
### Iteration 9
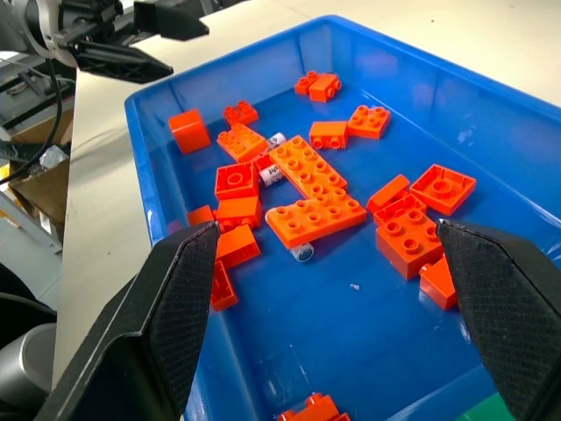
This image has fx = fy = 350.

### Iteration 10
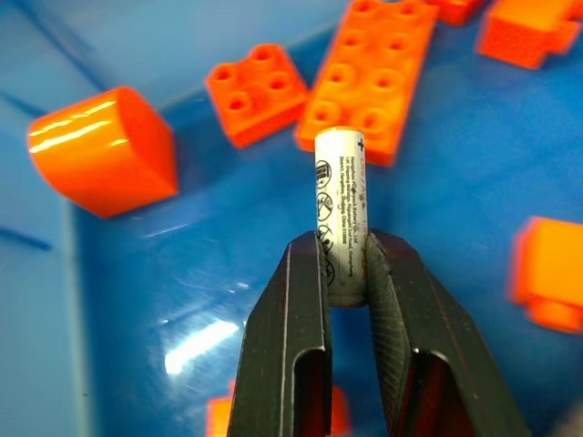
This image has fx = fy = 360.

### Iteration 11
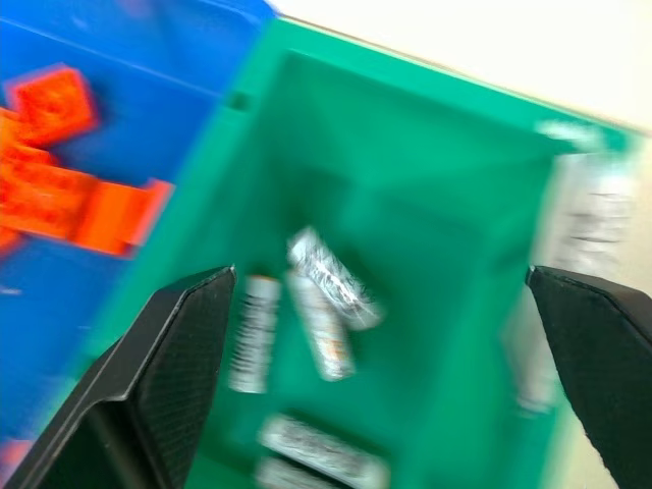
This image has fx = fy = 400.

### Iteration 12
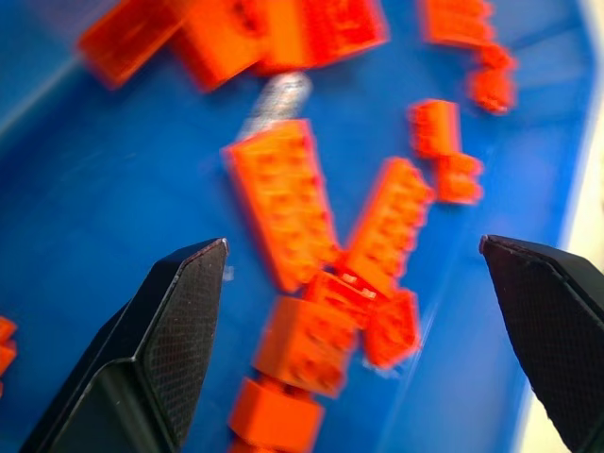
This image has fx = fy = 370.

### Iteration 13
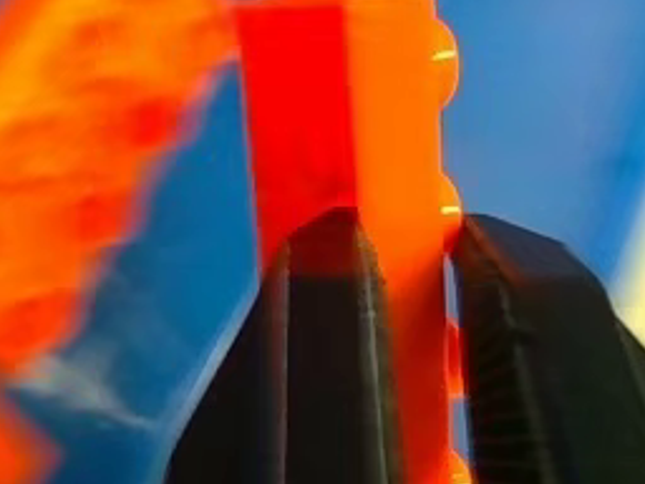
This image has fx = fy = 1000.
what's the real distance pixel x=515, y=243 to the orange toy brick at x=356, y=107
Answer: 20 millimetres.
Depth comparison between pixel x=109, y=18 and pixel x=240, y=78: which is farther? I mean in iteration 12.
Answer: Pixel x=240, y=78.
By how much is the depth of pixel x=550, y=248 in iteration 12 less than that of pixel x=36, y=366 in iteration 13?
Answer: 55 millimetres.
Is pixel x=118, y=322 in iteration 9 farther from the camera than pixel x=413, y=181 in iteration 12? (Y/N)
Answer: N.
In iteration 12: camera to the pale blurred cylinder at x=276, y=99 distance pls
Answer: 145 millimetres.
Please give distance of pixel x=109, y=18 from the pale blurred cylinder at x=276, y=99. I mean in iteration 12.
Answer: 62 millimetres.
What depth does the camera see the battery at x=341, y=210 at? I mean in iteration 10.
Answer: 93 millimetres.
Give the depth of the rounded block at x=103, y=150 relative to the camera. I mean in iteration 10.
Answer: 106 millimetres.
